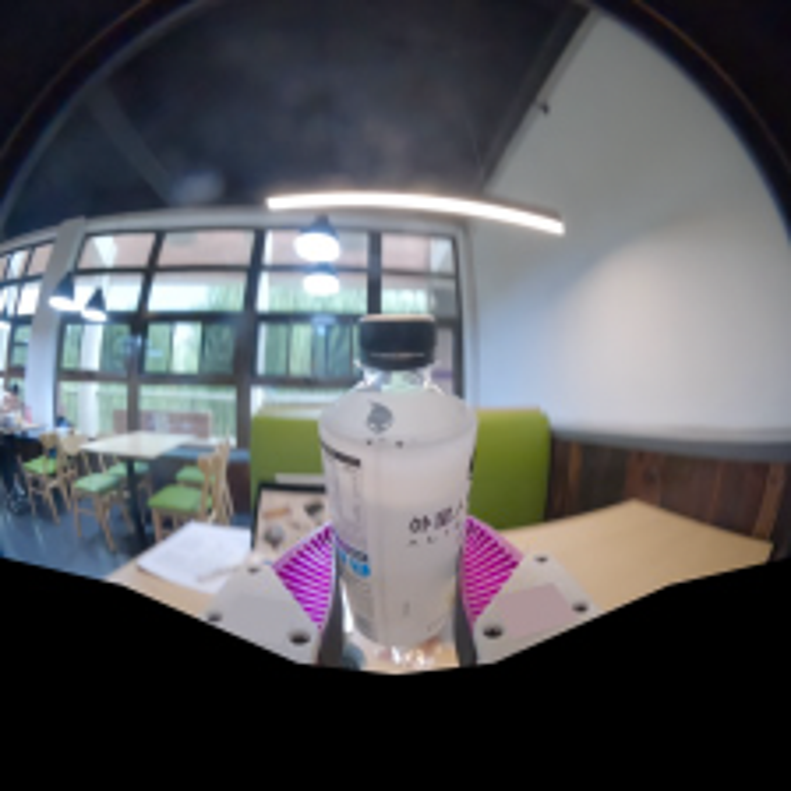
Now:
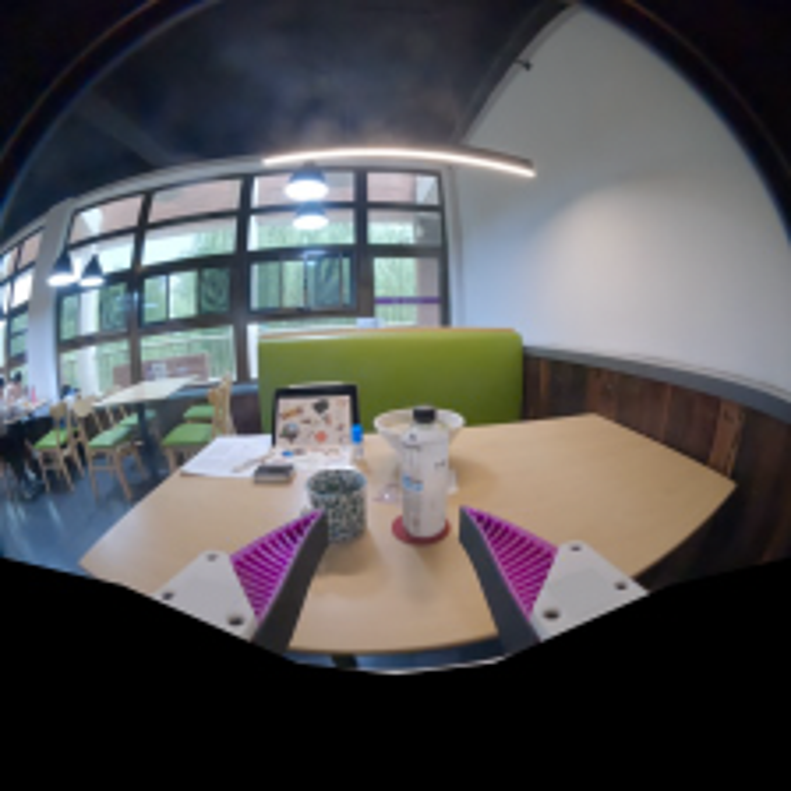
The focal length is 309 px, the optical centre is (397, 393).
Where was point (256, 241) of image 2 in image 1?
[266, 302]
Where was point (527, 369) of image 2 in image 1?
[555, 455]
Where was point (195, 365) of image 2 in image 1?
[196, 423]
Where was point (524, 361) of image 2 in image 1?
[551, 447]
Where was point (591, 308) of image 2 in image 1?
[624, 380]
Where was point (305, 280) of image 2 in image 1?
[314, 348]
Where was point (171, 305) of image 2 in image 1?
[174, 357]
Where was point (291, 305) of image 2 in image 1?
[298, 373]
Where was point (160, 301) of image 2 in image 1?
[163, 351]
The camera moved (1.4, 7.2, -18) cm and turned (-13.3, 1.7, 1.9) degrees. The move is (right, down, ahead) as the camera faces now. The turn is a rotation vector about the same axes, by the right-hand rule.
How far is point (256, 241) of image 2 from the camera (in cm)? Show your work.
Same point in image 1: (266, 302)
Lens distortion: too large to triangulate
Depth by eye ≈ 277.5 cm
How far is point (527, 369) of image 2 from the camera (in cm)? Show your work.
Same point in image 1: (555, 455)
Lens distortion: too large to triangulate
Depth by eye ≈ 148.0 cm
